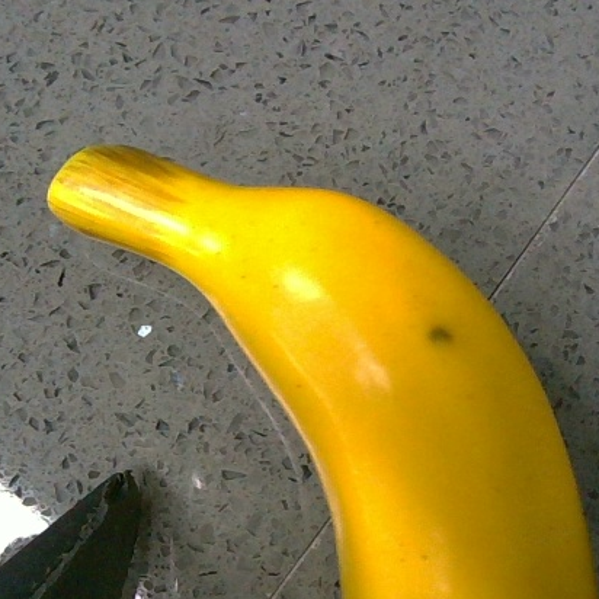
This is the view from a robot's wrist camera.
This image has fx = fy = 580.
Is the banana positioned less than 60 millimetres from the arm's fingertips? (yes/no)
yes
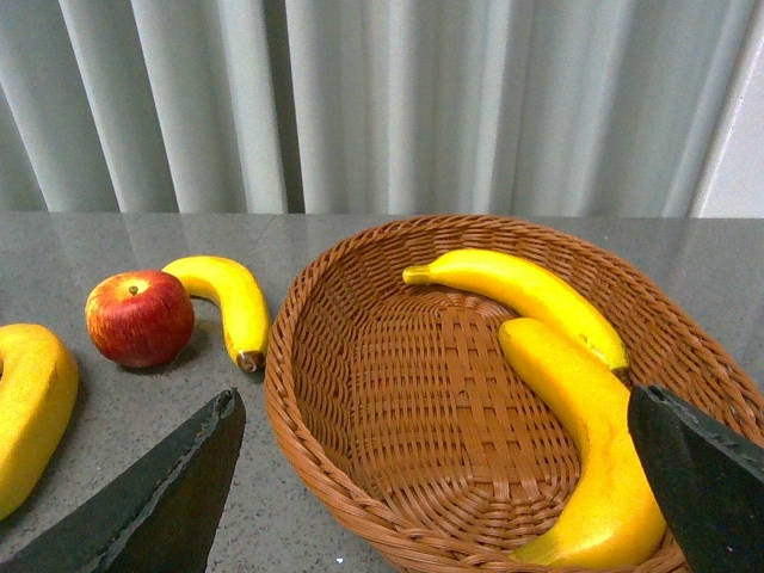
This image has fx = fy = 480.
Is the apple positioned less than 500 millimetres from the arm's fingertips? (yes/no)
yes
